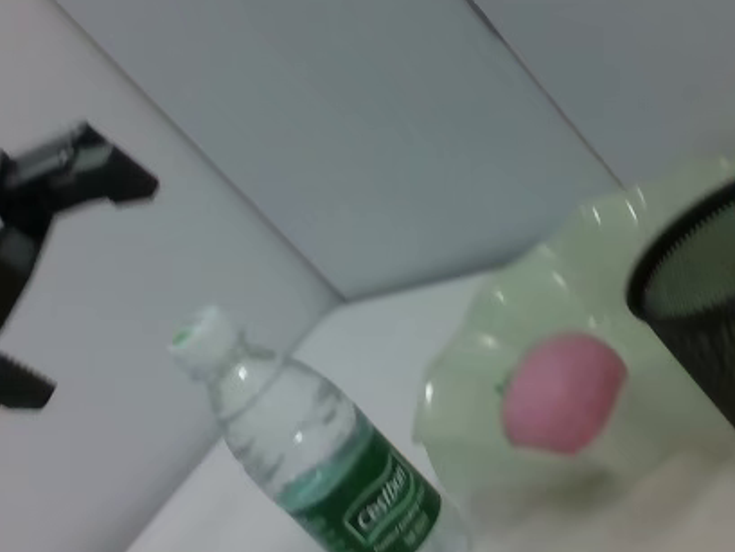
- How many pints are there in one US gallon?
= There are 8 pints in one US gallon.
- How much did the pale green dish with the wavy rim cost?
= I can't tell its price from a photo.
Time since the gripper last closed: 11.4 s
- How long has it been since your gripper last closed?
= 11.4 seconds
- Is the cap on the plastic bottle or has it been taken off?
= The cap is on the bottle.
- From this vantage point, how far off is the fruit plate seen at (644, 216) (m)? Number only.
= 0.589
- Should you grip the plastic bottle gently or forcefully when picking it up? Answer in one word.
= Gently
